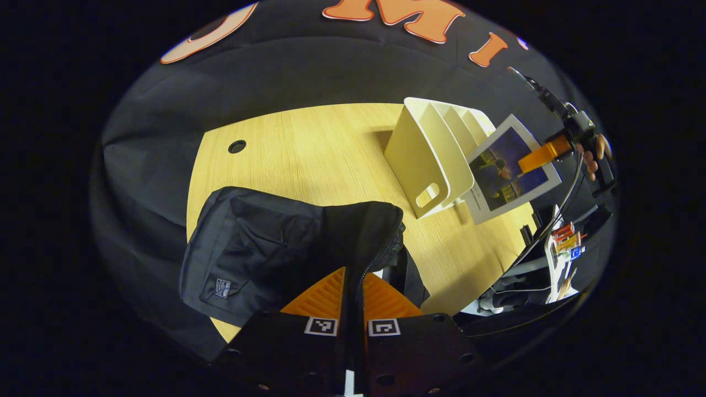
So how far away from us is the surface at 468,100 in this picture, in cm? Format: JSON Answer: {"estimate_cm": 54.4}
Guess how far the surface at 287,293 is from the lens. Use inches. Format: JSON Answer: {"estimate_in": 9.8}
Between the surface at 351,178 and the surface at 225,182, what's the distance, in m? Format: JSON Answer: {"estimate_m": 0.313}
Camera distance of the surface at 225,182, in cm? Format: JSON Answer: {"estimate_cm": 34.8}
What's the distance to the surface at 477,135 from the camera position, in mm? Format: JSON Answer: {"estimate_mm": 376}
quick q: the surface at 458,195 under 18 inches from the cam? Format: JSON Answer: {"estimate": true}
